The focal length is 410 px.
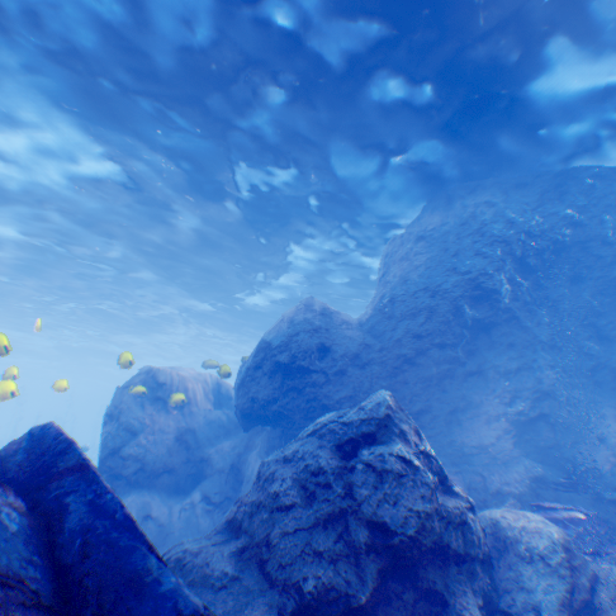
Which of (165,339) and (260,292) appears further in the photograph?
(165,339)

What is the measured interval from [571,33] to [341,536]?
422 inches

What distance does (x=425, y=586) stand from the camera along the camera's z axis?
5548 mm

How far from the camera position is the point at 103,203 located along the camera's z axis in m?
15.4

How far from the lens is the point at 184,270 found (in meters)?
21.6

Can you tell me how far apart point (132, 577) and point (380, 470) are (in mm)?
3568

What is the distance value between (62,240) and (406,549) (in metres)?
19.6

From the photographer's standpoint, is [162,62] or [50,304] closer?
[162,62]

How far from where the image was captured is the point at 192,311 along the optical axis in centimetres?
2853

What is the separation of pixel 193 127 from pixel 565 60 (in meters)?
9.40

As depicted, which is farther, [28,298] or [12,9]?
[28,298]

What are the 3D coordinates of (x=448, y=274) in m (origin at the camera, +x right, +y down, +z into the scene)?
(4.00, -0.99, 11.97)

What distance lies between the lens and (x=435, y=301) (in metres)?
11.7

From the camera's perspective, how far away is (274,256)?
19.6m

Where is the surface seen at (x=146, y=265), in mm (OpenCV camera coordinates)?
(-8680, -2284, 21092)

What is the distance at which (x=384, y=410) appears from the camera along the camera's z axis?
21.5ft

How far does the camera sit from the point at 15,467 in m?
4.08

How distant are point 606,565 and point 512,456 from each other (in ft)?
10.1

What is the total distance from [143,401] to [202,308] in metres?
16.1

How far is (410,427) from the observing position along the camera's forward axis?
263 inches

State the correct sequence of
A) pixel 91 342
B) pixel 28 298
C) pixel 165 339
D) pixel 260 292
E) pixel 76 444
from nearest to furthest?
pixel 76 444, pixel 260 292, pixel 28 298, pixel 165 339, pixel 91 342

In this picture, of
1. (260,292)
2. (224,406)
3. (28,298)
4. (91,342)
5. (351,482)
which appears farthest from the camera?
(91,342)

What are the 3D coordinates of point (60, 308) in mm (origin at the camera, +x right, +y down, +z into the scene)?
(-18600, 31, 29219)
